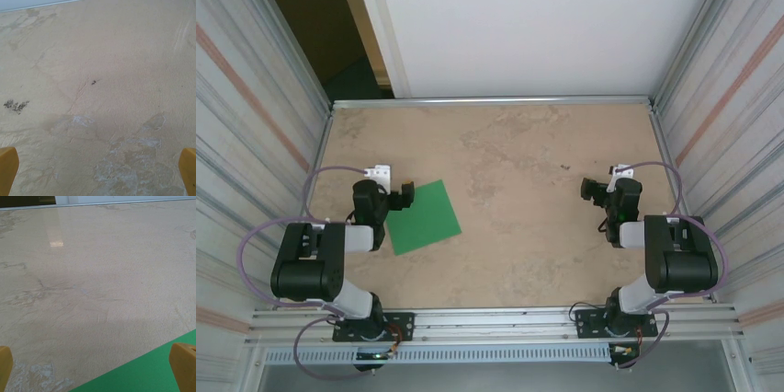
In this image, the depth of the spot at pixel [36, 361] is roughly fifteen centimetres.
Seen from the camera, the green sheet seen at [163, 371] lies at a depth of fifteen centimetres.
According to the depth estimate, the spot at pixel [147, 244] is twenty-seven centimetres from the camera.
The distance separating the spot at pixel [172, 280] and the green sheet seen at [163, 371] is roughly twelve centimetres.
